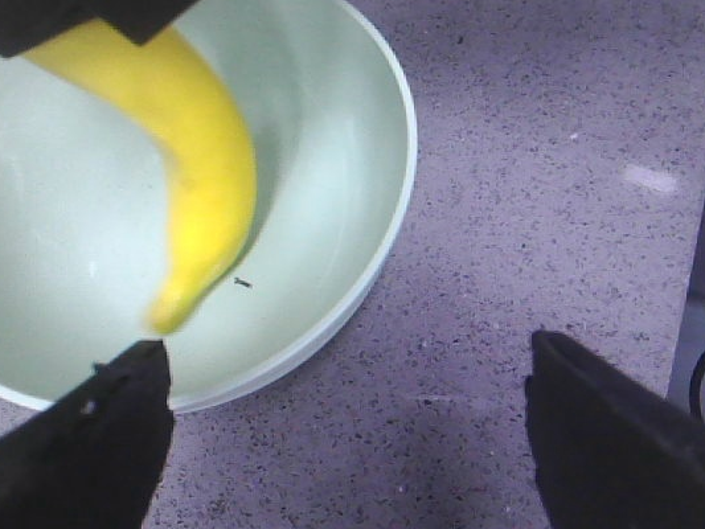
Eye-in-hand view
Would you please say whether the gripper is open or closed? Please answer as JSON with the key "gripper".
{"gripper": "open"}
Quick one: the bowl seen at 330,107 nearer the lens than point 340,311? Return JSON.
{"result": false}
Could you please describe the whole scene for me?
A yellow banana rests in a pale, greenish-white bowl on a speckled, purplish-grey surface. Blurry dark fingers reach into the view from the bottom corners, and another dark shape covers part of the top left. Part of a dark and greyish object is also visible at the right edge.
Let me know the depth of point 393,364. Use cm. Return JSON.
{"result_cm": 29.6}
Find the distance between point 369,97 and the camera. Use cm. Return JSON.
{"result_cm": 27.2}
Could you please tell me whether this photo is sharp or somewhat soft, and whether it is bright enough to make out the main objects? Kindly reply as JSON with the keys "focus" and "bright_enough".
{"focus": "somewhat soft", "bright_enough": true}
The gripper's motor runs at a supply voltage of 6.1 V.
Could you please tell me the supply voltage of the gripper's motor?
6.1 V
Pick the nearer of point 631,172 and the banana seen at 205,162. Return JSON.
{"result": "banana seen at 205,162"}
